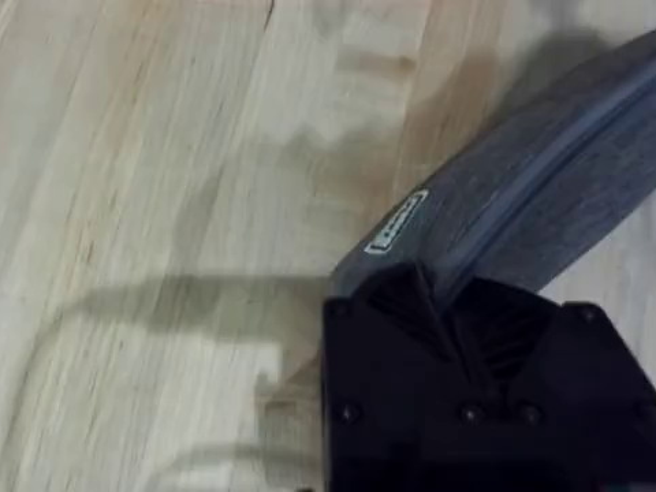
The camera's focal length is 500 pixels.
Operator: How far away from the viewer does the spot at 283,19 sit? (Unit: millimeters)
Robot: 291 millimeters
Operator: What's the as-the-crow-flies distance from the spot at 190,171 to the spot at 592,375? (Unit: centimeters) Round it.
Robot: 22 centimeters
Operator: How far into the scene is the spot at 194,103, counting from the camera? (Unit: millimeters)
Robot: 277 millimeters
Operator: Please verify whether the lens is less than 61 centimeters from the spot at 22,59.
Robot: Yes
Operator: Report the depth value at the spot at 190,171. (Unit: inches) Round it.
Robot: 11 inches
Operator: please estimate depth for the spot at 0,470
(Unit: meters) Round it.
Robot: 0.23 meters
